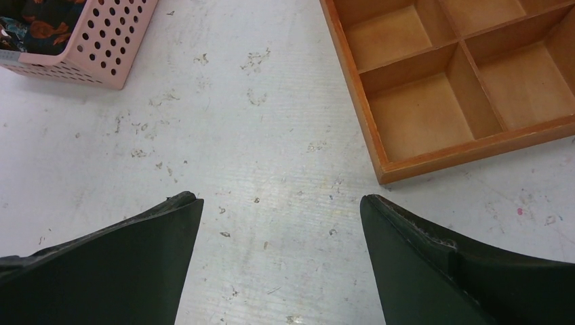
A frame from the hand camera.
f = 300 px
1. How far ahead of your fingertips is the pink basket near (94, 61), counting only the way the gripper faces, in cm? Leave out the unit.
21.2
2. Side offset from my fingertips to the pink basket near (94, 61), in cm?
20.8 left
